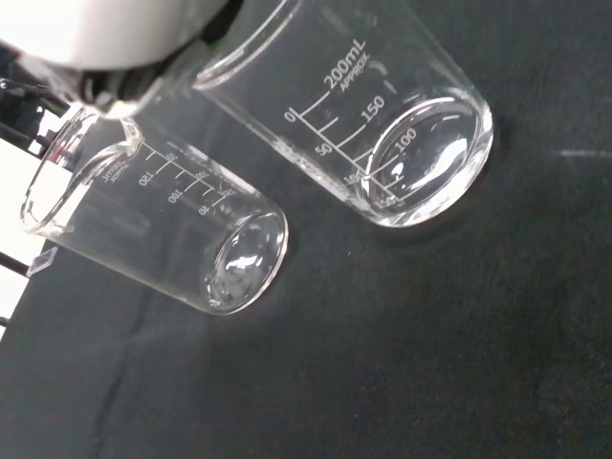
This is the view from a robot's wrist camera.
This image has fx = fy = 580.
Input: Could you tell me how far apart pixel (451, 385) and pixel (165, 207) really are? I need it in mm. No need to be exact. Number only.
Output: 142
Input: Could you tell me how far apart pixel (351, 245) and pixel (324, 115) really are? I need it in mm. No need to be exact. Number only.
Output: 73
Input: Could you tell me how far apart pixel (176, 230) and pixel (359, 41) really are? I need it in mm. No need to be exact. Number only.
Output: 132
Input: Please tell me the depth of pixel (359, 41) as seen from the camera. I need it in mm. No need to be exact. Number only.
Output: 168
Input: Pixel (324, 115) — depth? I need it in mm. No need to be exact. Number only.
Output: 176
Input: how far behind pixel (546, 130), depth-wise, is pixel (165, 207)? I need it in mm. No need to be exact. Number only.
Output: 59
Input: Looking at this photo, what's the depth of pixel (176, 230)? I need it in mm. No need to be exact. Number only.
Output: 262
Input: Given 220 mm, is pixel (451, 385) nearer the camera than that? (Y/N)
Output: Y
